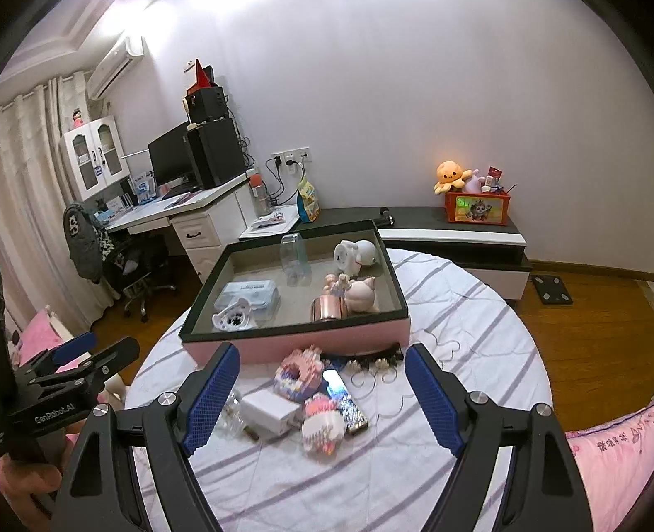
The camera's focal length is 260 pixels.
The surface at (511,276) appears at a camera distance of 988 millimeters.
In the depth comparison of the surface at (149,148) and the surface at (134,208), the closer one is the surface at (149,148).
From where the picture was taken, the surface at (318,102) is about 1185 millimeters away.
The range from the camera to the surface at (429,442) is 177 millimeters.
The distance from the camera to the surface at (258,380) comes out to 272 millimeters.
From the lens, the surface at (459,212) is about 1104 millimeters away.
From the surface at (459,212) to the surface at (511,276) it is 404 millimeters.
